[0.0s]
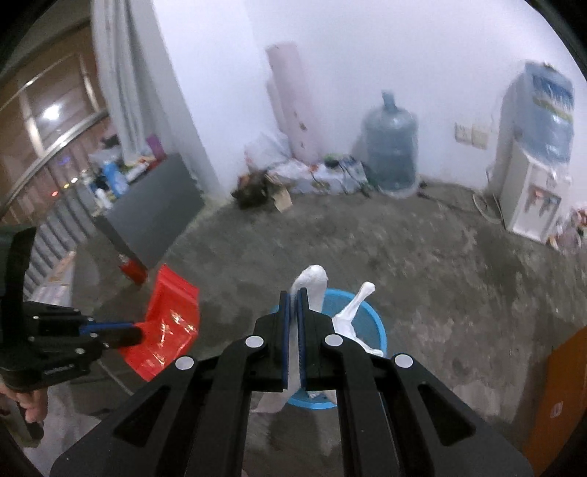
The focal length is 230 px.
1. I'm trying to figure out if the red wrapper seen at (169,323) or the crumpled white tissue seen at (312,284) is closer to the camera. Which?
crumpled white tissue
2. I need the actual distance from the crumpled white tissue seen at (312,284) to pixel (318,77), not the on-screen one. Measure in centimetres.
125.9
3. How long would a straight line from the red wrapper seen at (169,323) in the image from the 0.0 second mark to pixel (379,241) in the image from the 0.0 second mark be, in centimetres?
78.9
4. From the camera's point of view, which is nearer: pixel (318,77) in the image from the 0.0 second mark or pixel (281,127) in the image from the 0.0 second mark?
pixel (318,77) in the image from the 0.0 second mark
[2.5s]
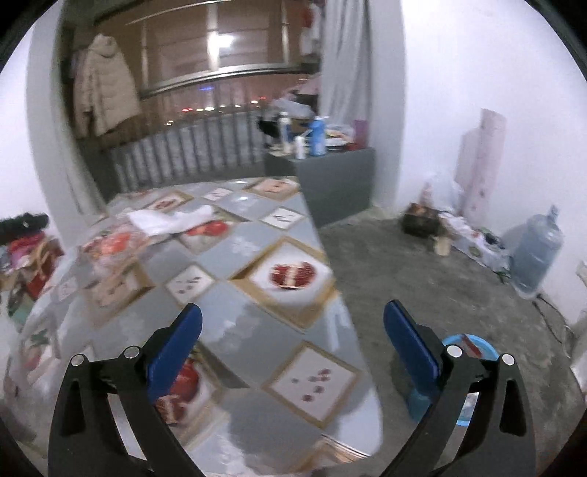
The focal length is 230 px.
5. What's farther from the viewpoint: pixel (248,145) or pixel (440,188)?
pixel (248,145)
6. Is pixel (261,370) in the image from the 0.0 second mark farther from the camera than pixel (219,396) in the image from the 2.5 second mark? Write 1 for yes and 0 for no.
0
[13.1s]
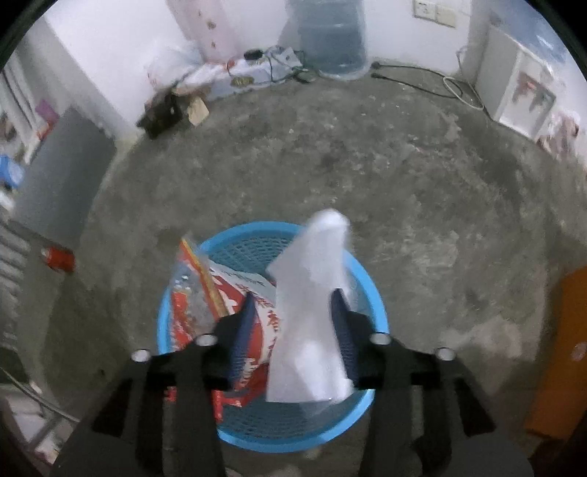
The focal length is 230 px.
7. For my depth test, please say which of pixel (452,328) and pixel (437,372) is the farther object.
pixel (452,328)
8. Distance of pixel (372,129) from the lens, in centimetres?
53.3
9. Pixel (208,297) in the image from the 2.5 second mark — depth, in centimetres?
27.1
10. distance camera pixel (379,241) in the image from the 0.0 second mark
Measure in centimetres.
82.2
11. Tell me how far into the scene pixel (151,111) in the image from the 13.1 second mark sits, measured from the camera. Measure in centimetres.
64.8
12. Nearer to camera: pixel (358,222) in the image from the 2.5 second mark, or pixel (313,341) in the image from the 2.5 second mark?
pixel (313,341) in the image from the 2.5 second mark
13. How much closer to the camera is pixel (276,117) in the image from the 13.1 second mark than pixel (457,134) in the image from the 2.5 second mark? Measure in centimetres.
45.7
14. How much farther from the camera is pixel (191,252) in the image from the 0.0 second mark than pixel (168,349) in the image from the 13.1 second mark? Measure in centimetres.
83.8
